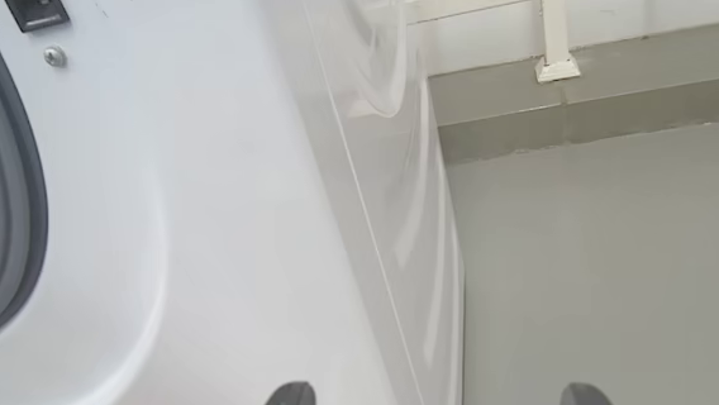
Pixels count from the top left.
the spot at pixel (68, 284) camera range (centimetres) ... 34.4
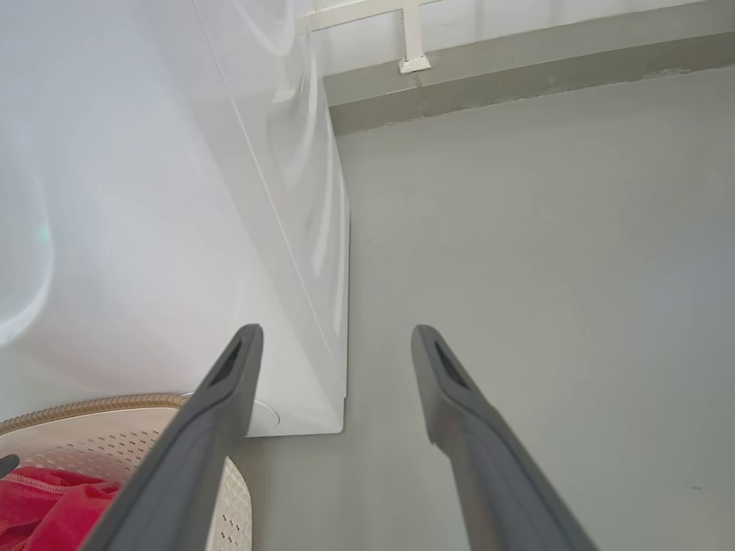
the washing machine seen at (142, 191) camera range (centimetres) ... 16.4
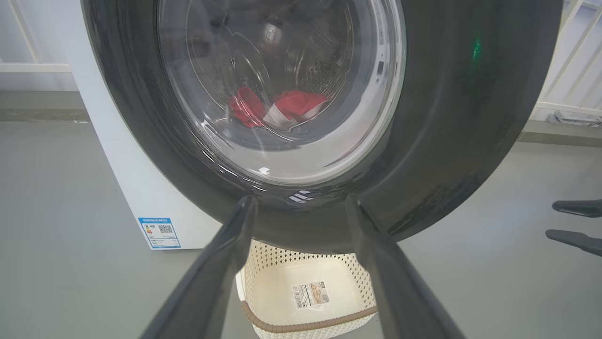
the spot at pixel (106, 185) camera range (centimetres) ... 74.1
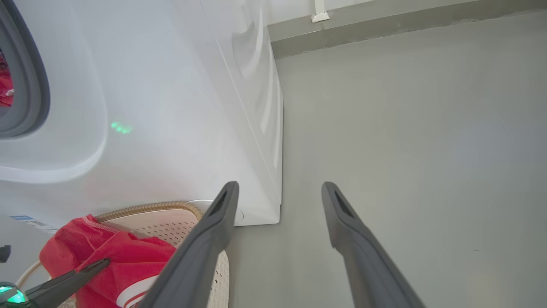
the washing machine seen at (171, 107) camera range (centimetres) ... 18.6
